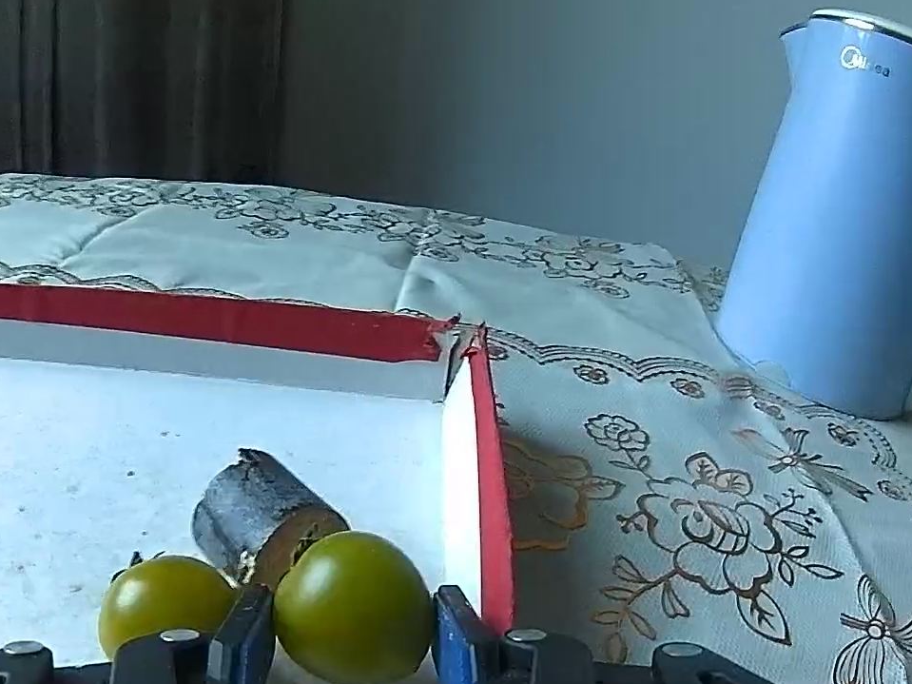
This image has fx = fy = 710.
Query: Seen from the camera, does reaching the blue kettle at <843, 306> from its right put the hand between the green tomato at <351, 607> and the blue kettle at <843, 306>?
Result: No
Query: To close the gap between the blue kettle at <843, 306> and the green tomato at <351, 607> by moving only the green tomato at <351, 607>, which way should the arm slide it in the image, right or left?
Result: Right
Query: Rebuilding this photo as paper cutout layers, should the green tomato at <351, 607> be placed in front of the blue kettle at <843, 306>?
Result: Yes
